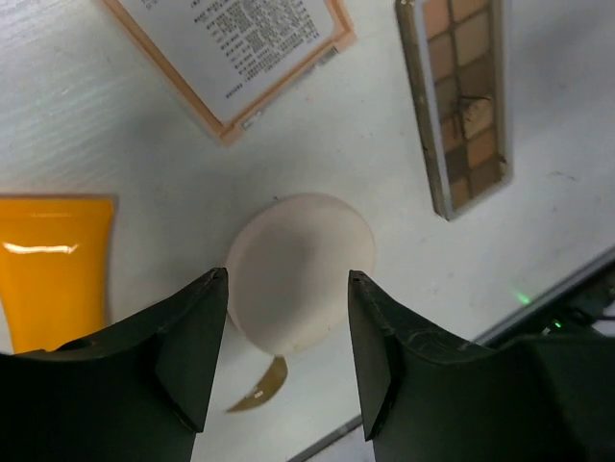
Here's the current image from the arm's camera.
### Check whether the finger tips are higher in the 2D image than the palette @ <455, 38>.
no

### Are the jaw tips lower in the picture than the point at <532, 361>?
no

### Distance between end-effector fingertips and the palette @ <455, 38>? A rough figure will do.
14 cm

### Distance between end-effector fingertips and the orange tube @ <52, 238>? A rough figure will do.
9 cm

